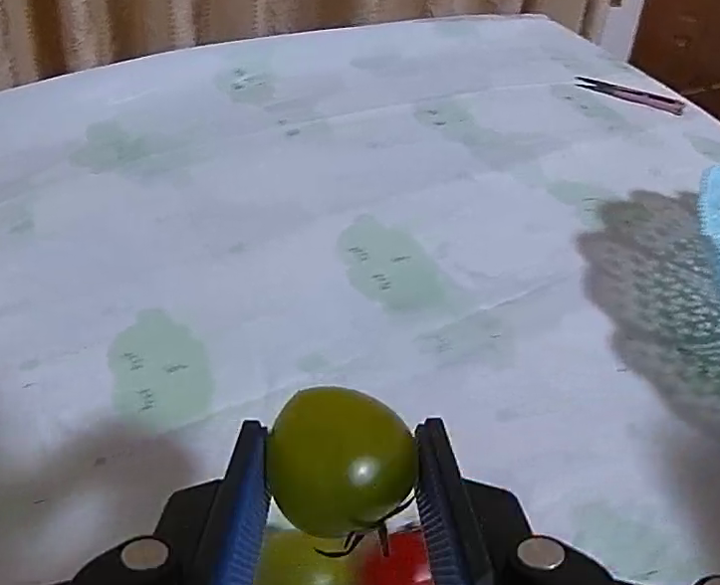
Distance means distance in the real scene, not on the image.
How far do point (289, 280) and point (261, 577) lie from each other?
150 mm

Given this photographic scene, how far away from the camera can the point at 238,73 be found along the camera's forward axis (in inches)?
17.17

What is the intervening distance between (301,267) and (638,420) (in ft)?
0.574

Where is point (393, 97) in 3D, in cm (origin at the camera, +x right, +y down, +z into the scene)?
(2.5, -14.3, 43.4)

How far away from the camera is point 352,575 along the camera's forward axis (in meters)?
0.179

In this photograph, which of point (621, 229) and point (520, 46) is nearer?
point (621, 229)

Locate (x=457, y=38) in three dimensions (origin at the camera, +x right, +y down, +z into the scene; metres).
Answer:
(0.092, -0.236, 0.531)

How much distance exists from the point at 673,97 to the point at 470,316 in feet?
1.255

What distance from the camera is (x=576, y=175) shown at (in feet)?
1.258

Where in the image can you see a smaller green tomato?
(297, 569)

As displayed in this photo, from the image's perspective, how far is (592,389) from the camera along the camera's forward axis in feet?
0.845

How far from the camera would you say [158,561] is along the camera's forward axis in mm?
72

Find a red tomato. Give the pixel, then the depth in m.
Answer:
(396,571), 0.176 m

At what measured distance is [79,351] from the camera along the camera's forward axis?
0.823 feet

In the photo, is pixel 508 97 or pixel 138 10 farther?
pixel 138 10

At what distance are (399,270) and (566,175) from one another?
155mm

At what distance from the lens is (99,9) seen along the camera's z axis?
0.686 metres

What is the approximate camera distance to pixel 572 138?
1.380ft

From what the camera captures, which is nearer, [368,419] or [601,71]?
[368,419]
